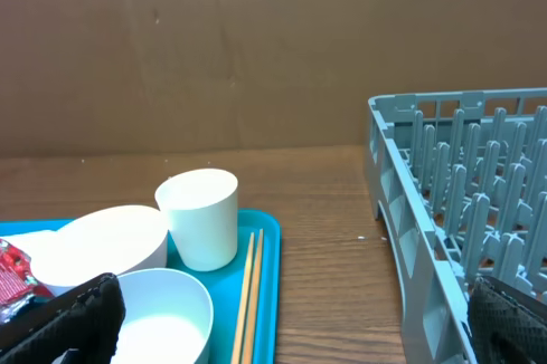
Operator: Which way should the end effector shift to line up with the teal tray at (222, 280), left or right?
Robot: left
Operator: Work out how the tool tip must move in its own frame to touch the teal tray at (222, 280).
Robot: left 7.2 centimetres / down 18.2 centimetres / forward 20.1 centimetres
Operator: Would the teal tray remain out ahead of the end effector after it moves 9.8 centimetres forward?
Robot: yep
